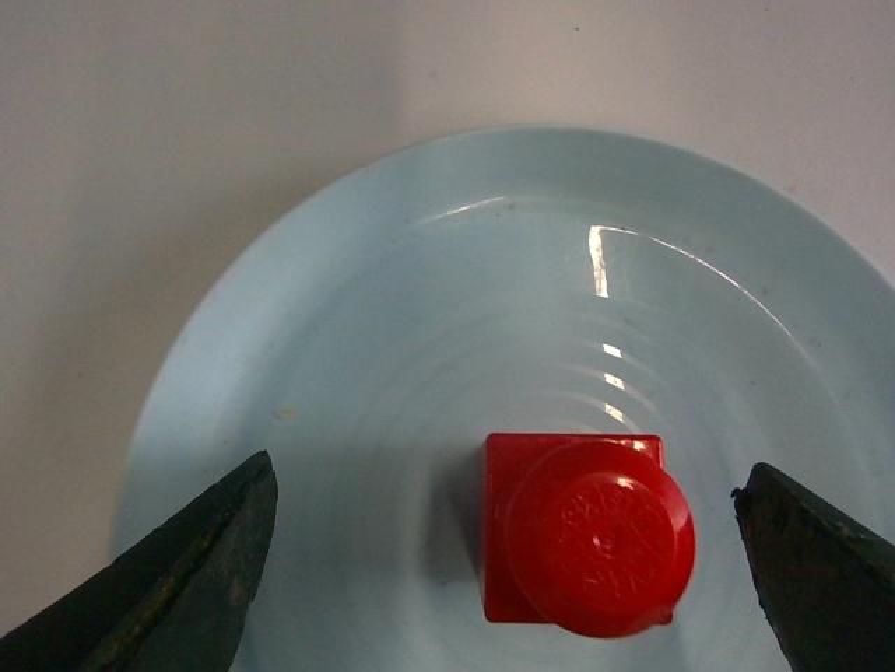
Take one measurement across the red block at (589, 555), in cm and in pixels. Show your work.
True size ≈ 2.7 cm
Edge pixels: (589, 434), (589, 636)
Size in pixels = 636 − 434 = 202 px
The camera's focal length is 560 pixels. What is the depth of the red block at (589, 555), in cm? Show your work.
Depth = focal length × true size / size in pixels = 560 × 2.7 / 202 = 7.5 cm
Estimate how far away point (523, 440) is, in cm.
9.4
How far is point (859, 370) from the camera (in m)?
0.13
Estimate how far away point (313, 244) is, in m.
0.14
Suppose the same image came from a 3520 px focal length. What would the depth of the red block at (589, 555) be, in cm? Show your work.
Depth = focal length × true size / size in pixels = 3520 × 2.7 / 202 = 47.0 cm
